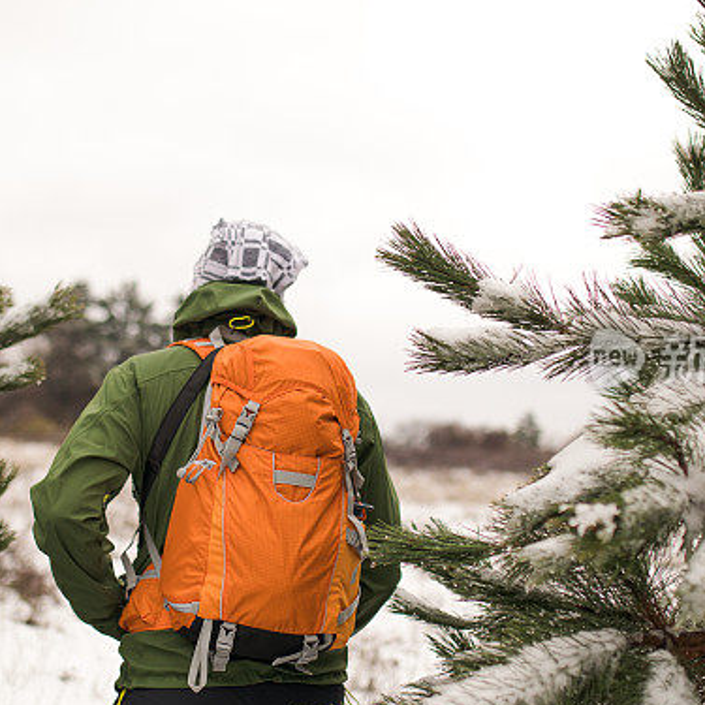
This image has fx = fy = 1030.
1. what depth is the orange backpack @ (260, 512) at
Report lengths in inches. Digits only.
57.9
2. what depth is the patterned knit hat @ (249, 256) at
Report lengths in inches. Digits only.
67.4
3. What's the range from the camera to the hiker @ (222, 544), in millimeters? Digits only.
1462
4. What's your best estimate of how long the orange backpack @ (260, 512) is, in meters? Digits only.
0.523
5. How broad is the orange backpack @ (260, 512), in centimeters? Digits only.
32.7
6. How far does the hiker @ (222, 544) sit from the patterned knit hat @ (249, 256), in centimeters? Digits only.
49.9
